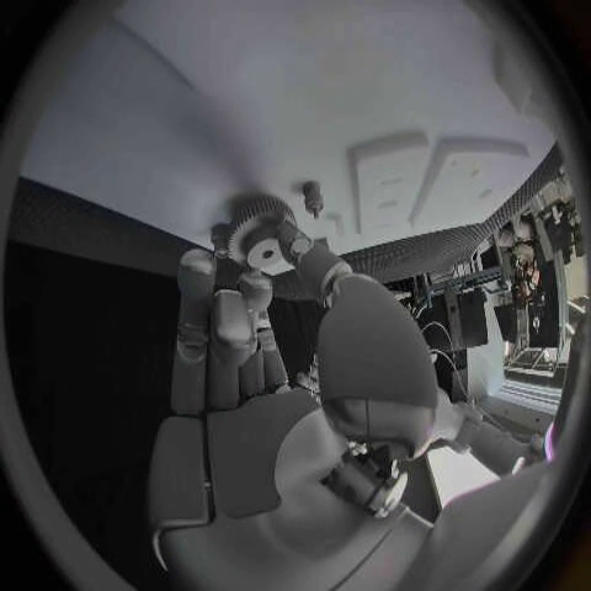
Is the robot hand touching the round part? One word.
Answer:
Yes
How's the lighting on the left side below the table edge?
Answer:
Very dark, almost black
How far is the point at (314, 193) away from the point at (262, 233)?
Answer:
4.3 centimetres.
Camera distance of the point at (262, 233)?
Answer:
11.7 centimetres.
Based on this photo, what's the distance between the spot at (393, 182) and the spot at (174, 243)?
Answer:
21.4 centimetres.
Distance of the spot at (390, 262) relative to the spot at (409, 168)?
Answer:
29.1 centimetres.
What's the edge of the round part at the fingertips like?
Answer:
Ridged with teeth
